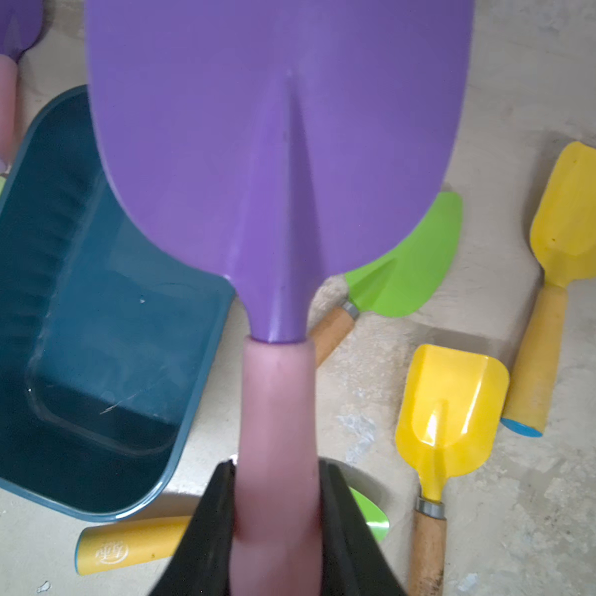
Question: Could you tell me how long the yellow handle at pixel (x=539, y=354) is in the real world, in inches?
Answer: 4.2

